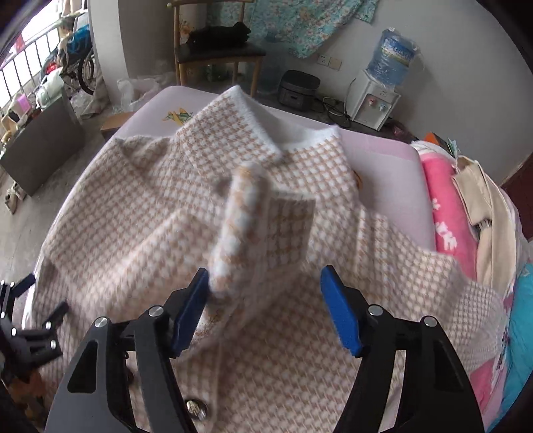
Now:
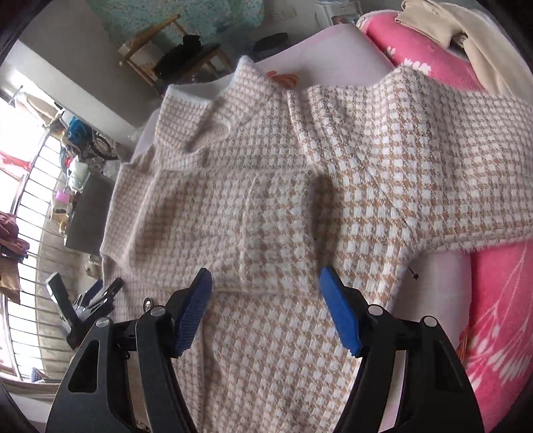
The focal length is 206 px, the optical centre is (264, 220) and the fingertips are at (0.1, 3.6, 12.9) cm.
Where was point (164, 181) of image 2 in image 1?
[193, 238]
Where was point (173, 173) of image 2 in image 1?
[209, 232]
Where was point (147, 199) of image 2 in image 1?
[157, 247]
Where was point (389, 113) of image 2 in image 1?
[429, 291]
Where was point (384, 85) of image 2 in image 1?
[435, 262]
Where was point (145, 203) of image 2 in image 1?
[154, 252]
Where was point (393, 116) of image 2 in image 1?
[431, 295]
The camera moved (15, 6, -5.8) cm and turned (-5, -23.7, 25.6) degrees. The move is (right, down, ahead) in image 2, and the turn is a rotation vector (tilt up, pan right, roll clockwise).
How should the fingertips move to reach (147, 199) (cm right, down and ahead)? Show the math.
Match in image 1: (157, 247)
Lens distortion: too large to triangulate
Depth by eye ≈ 25.1 cm
Right of the camera ≈ -16.3 cm
Down from the camera ≈ -3.0 cm
From the fingertips = (right, down, depth) − fingertips = (-16.3, -3.0, 25.1) − (0.1, 3.6, 12.9) = (-16.4, -6.6, 12.2) cm
Between the fingers? no
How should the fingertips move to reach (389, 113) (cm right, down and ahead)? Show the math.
Match in image 1: (429, 291)
Lens distortion: too large to triangulate
Depth by eye ≈ 13.9 cm
Right of the camera ≈ 11.1 cm
Down from the camera ≈ -9.5 cm
From the fingertips = (right, down, depth) − fingertips = (11.1, -9.5, 13.9) − (0.1, 3.6, 12.9) = (11.0, -13.1, 1.0) cm
Between the fingers? no
